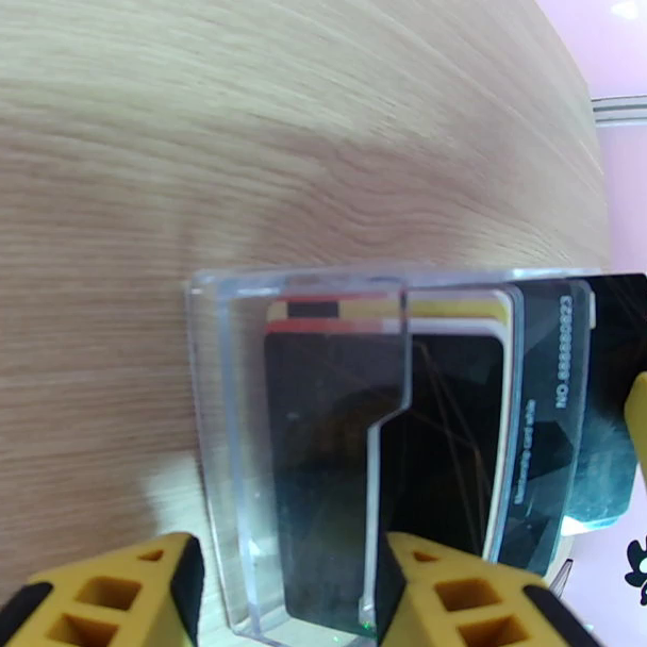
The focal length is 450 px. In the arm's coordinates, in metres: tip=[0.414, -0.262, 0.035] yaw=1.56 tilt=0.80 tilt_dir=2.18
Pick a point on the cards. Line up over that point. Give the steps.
Cards: at (330, 447)
Going straight down, the gripper lands at: (242, 523)
Gap right in the image ≈ 0.009 m
Gap up in the image ≈ 0.024 m
Image right, in the arm's axes = (cos(yaw), sin(yaw)) = (cos(1.56), sin(1.56)) = (0.011, 1.000)
Image up, in the arm's axes = (-sin(yaw), cos(yaw)) = (-1.000, 0.011)
Move = gap right * image right + gap up * image up = 0.009 * (0.011, 1.000) + 0.024 * (-1.000, 0.011) = (-0.024, 0.009) m
New position = tip + move = (0.414, -0.262) + (-0.024, 0.009) = (0.390, -0.253) m
Length of the move = sqrt((-0.024)^2 + 0.009^2) = 0.026 m
Lined up already (within 0.02 m)? 0.026 >= 0.02, so no
